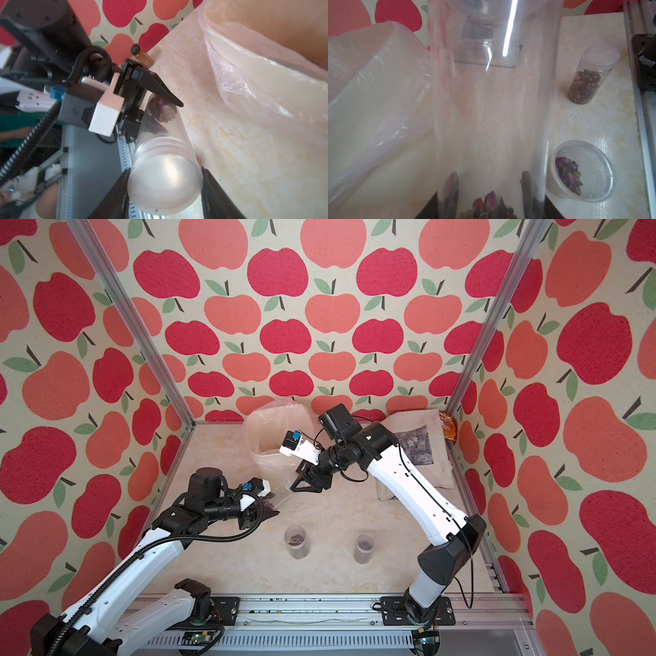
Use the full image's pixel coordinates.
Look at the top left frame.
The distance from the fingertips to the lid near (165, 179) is 0.4 in.
